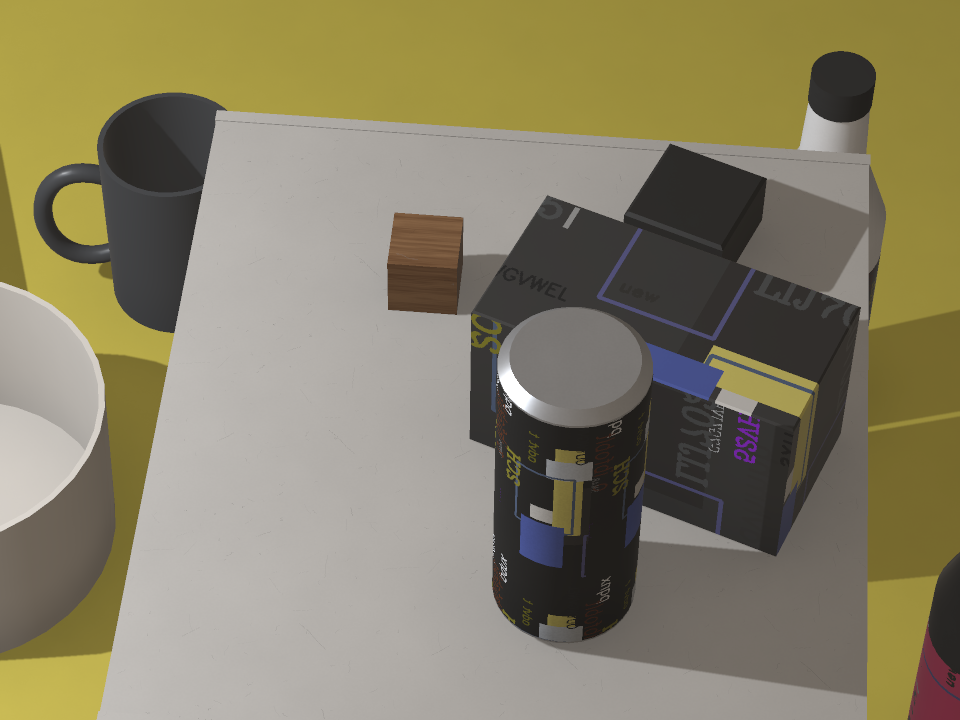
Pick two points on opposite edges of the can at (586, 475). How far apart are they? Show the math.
Real span ≈ 5.2 cm
Opposite edges: (495, 472), (644, 477)
Span in the image = sqrt((644 - 495)^2 + (477 - 472)^2) = 149 px
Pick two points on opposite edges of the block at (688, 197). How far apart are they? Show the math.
Real span ≈ 5.1 cm
Opposite edges: (645, 182), (759, 223)
Span in the image = sqrt((759 - 645)^2 + (223 - 182)^2) = 121 px
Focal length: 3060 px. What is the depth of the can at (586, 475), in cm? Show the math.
Depth = focal length * real span / span in the image = 3060 * 5.2 / 149 = 106.8 cm
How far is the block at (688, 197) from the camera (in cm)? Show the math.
Depth = focal length * real span / span in the image = 3060 * 5.1 / 121 = 129.0 cm
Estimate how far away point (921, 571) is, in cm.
151.9
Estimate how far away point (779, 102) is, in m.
1.730
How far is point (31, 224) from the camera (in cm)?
166.4
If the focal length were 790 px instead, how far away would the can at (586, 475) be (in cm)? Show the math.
Depth = focal length * real span / span in the image = 790 * 5.2 / 149 = 27.6 cm
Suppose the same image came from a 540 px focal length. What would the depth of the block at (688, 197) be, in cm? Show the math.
Depth = focal length * real span / span in the image = 540 * 5.1 / 121 = 22.8 cm
